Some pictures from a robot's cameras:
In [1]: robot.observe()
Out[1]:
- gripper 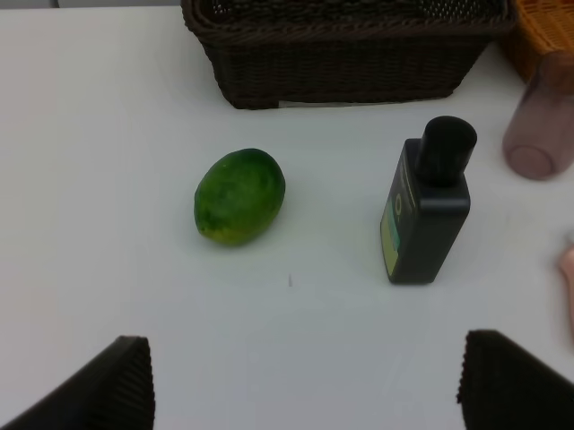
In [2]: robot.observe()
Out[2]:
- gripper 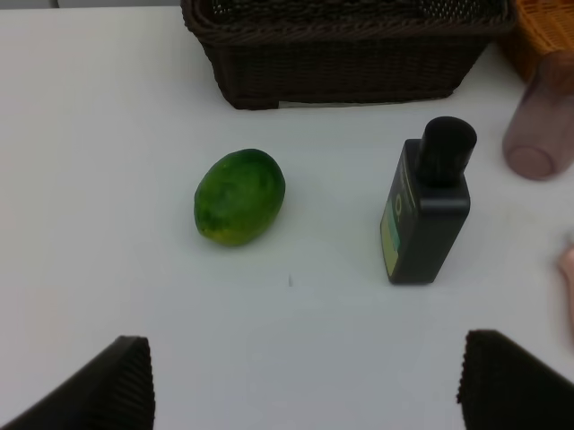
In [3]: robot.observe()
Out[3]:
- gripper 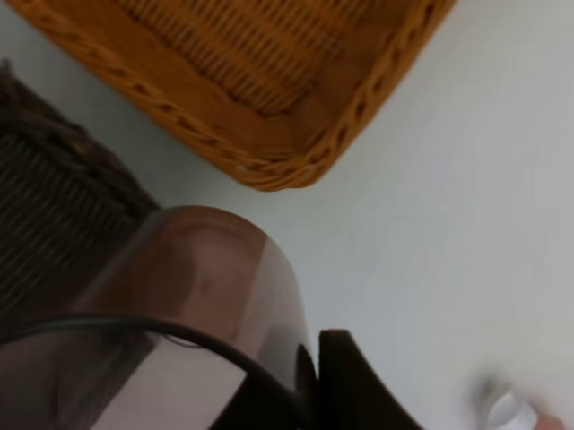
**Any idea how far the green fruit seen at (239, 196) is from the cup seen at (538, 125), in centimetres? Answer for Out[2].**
26.1cm.

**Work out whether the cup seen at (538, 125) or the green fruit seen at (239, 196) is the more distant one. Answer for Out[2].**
The cup.

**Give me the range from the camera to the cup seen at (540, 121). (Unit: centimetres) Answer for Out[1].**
45.5cm.

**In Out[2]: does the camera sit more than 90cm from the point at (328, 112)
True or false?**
False.

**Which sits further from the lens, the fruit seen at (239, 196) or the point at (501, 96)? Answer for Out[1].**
The point at (501, 96).

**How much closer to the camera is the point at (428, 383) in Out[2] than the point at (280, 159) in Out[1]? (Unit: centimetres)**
11.3cm.

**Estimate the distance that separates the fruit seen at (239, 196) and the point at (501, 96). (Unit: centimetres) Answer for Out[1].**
33.2cm.

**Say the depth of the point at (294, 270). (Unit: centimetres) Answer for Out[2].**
43.2cm.

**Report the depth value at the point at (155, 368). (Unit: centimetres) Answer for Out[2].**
37.9cm.

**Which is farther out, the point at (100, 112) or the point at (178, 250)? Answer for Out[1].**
The point at (100, 112).

